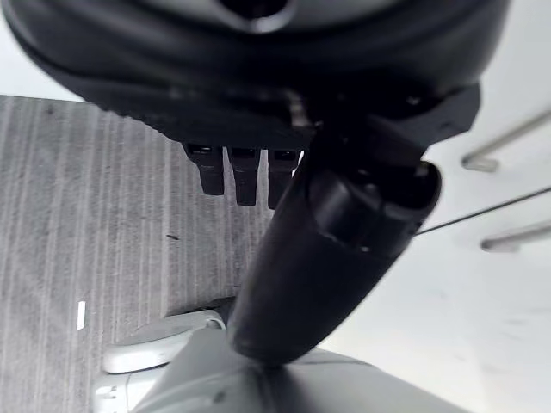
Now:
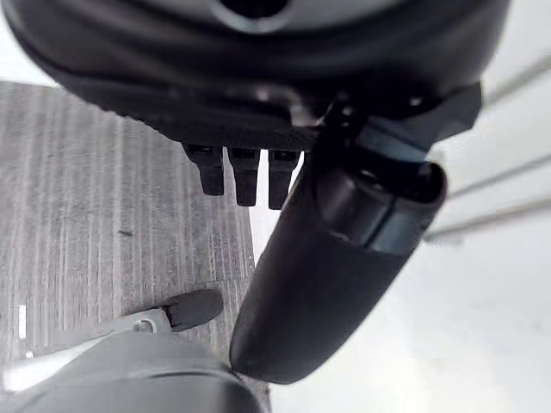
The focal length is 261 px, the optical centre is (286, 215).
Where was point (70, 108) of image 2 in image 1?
[124, 125]
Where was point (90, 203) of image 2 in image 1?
[143, 210]
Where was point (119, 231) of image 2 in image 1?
[167, 236]
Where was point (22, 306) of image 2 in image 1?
[82, 302]
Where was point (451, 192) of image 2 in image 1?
[507, 201]
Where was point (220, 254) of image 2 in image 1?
hidden
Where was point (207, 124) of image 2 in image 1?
on the gripper
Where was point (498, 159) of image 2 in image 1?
out of view
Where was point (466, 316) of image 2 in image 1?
[523, 318]
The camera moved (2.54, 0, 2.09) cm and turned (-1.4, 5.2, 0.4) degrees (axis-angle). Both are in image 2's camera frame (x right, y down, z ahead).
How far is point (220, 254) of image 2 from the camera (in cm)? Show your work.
In image 1: hidden, so can't triangulate
Estimated depth ≈ 60.5 cm
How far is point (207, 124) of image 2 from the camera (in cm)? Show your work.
In image 1: it moves with the camera, so can't triangulate
Estimated depth ≈ 6.2 cm
